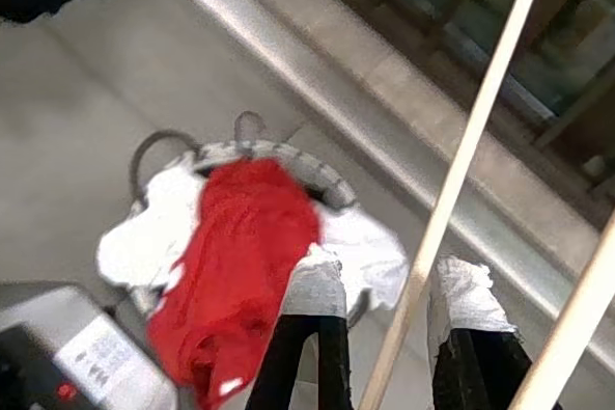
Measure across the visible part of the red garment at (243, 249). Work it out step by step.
Actual size ≈ 38.0 cm
Edge pixels: (182, 384), (281, 167)
Size in the image = √((281 - 182)² + (384 - 167)²) = 239 px
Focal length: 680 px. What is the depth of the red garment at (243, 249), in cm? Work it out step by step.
Depth = focal length × actual size / size in the image = 680 × 38.0 / 239 = 108.1 cm
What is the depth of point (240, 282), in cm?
103.1
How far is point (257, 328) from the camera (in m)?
1.02
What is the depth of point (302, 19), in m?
1.27
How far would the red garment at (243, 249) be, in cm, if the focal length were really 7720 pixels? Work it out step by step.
Depth = focal length × actual size / size in the image = 7720 × 38.0 / 239 = 1227.4 cm
